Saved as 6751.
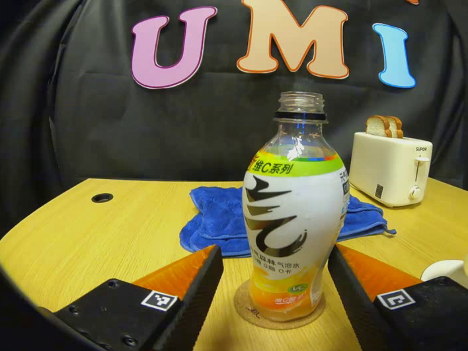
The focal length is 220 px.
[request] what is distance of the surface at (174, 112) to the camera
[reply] 57 cm
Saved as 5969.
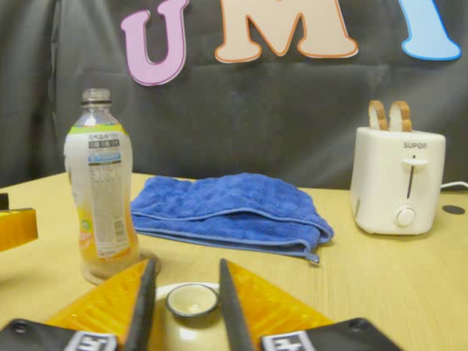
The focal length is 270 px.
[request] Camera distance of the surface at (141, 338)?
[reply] 7 cm
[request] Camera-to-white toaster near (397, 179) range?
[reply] 33 cm
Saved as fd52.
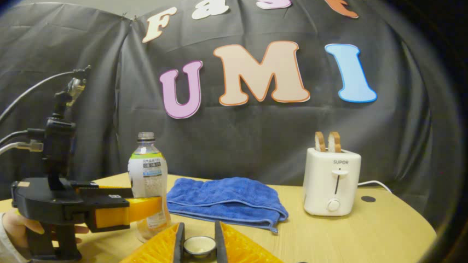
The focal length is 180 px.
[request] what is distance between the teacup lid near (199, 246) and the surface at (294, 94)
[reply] 70 cm
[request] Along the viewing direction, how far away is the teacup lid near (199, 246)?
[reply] 10 cm
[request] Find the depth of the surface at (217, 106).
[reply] 80 cm
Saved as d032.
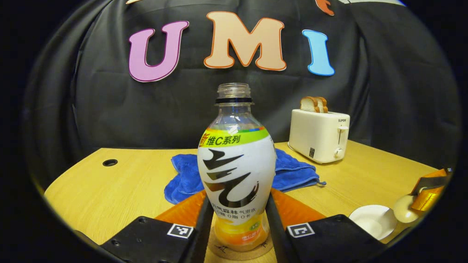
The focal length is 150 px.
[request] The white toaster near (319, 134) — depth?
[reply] 37 cm
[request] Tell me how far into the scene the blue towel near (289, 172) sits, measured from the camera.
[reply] 29 cm
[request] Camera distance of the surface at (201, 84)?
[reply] 53 cm
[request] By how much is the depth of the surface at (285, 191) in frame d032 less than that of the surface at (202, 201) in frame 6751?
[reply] 8 cm
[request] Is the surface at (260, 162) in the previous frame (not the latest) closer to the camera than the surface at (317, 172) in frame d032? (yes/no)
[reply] No
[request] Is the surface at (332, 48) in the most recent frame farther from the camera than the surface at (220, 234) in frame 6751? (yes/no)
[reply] Yes
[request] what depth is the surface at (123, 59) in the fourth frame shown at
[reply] 43 cm
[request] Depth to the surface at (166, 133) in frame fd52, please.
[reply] 91 cm
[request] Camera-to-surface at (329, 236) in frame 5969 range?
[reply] 34 cm
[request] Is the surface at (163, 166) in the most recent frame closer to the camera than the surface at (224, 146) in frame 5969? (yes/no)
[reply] Yes
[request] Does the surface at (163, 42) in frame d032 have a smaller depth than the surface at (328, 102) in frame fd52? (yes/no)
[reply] Yes
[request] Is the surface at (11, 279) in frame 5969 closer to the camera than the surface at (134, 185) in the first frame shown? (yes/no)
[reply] Yes
